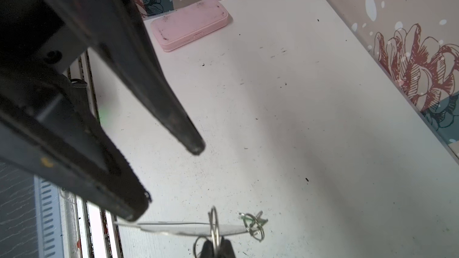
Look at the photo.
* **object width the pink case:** 95 millimeters
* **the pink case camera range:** 543 millimeters
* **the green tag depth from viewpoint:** 386 millimeters
